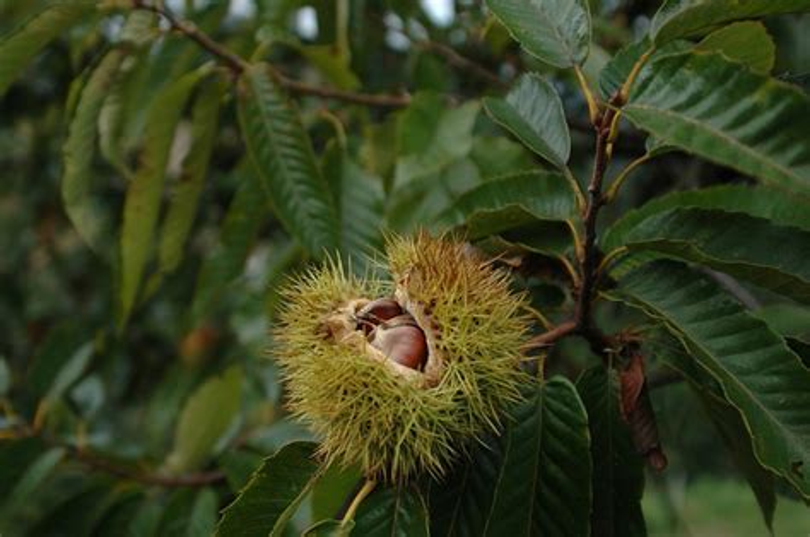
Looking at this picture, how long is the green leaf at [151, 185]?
The length of the green leaf at [151, 185] is about 129 mm.
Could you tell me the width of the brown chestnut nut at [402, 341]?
Side to side, the width of the brown chestnut nut at [402, 341] is about 21 mm.
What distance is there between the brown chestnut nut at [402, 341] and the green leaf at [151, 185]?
The 3D distance between the brown chestnut nut at [402, 341] and the green leaf at [151, 185] comes to 266 mm.
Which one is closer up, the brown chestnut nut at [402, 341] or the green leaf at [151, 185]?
Weighing the brown chestnut nut at [402, 341] against the green leaf at [151, 185] for camera distance, the nearer is the brown chestnut nut.
